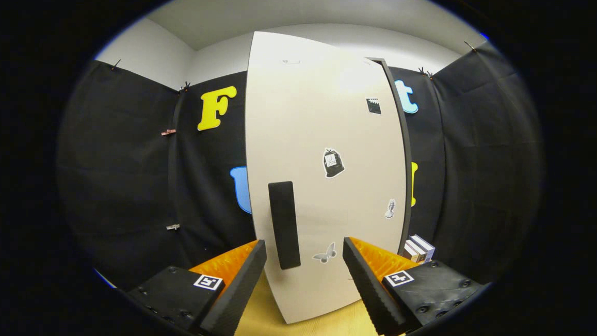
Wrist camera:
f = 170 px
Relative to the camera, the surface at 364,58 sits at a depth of 13.6 inches.
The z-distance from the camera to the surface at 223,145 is 34.2 inches.
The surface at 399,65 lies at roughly 35.0 inches from the camera.
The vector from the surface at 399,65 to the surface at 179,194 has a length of 73.7 inches.
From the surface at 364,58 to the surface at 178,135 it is 43.7 inches.
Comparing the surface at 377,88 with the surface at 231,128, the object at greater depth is the surface at 231,128.
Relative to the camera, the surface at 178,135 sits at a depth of 34.9 inches.
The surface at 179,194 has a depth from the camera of 33.8 inches.
